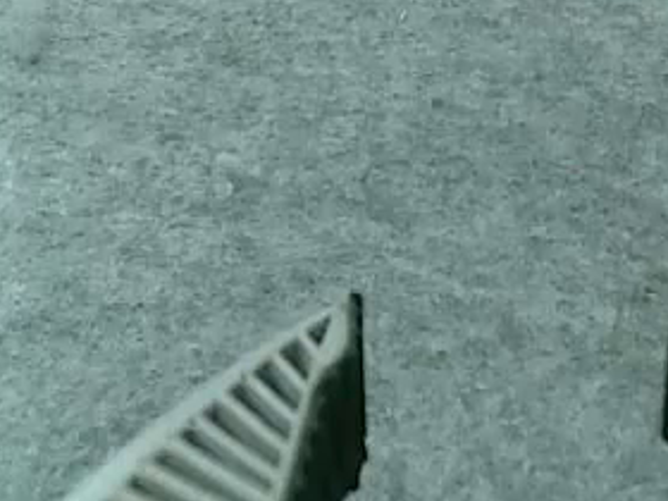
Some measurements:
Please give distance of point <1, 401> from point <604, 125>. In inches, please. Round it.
Looks like 7 in.
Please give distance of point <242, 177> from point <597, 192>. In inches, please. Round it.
Looks like 4 in.
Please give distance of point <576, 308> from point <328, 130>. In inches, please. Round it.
Looks like 4 in.
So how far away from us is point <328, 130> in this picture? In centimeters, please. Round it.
It's 31 cm away.
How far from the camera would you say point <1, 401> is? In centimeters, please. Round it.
Roughly 25 cm from the viewpoint.
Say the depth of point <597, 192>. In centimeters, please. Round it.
Maybe 29 cm.
